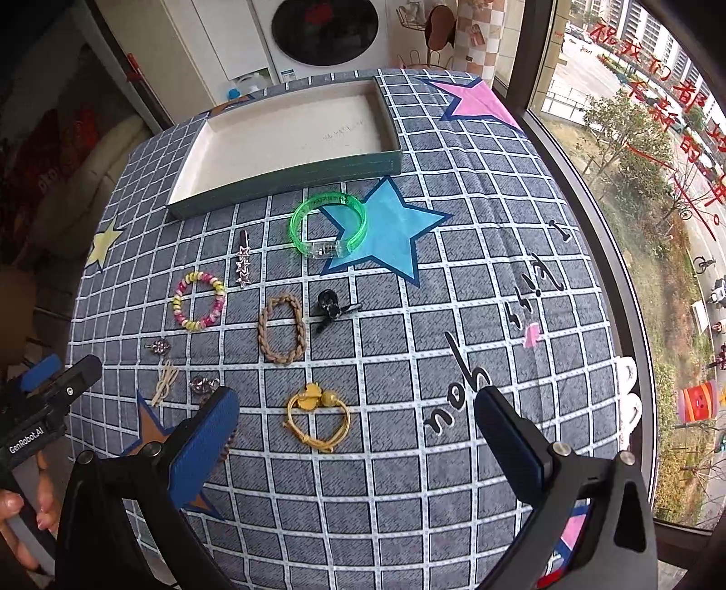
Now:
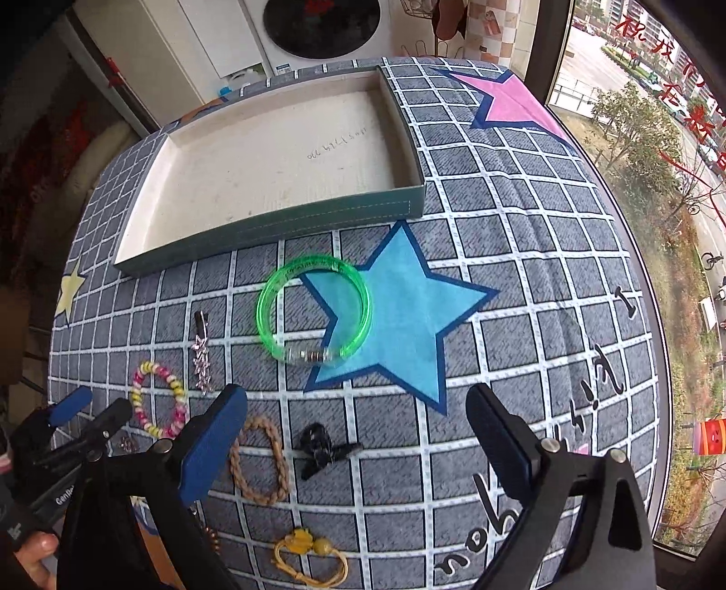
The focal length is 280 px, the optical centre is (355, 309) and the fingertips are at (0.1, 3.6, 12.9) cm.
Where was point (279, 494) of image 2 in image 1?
[297, 351]
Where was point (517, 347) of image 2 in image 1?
[468, 248]
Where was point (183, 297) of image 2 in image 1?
[227, 227]
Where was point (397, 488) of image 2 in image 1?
[387, 340]
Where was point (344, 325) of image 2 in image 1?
[349, 233]
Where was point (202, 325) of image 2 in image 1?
[246, 239]
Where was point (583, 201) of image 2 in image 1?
[524, 166]
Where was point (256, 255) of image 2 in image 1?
[287, 197]
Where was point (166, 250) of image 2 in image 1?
[215, 193]
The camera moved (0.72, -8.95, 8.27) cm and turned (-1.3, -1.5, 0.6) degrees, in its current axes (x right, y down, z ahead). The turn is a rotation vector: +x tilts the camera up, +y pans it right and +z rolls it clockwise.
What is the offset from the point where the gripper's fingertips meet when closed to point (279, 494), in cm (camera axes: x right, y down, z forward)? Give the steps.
In image 1: (297, 351)
Lens distortion: too large to triangulate
Depth ≈ 14.7 cm
Right of the camera ≈ -4.9 cm
Down from the camera ≈ 11.9 cm
From the fingertips = (right, down, depth) - fingertips = (-4.9, 11.9, 14.7) - (0.1, 3.6, 12.9) = (-5.0, 8.3, 1.8) cm
Would the fingertips close on that exact spot? no
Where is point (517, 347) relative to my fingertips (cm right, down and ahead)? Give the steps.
In image 1: (468, 248)
Lens distortion: too large to triangulate
Depth ≈ 15.9 cm
Right of the camera ≈ 10.6 cm
Down from the camera ≈ 2.4 cm
From the fingertips = (right, down, depth) - fingertips = (10.6, 2.4, 15.9) - (0.1, 3.6, 12.9) = (10.5, -1.2, 3.0) cm
Would the fingertips close on that exact spot? no
